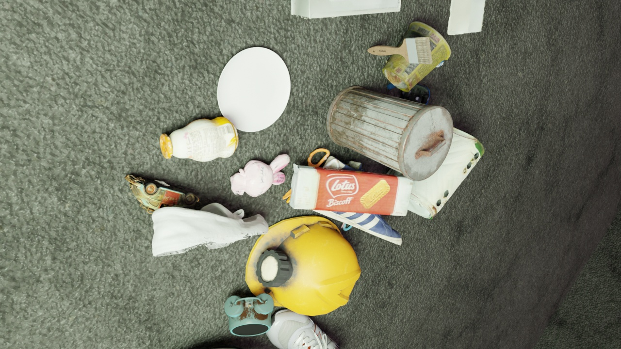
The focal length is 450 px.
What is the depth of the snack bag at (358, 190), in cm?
81.0
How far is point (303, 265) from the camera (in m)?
0.81
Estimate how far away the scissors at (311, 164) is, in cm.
83.0
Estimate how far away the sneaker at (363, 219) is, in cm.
89.0
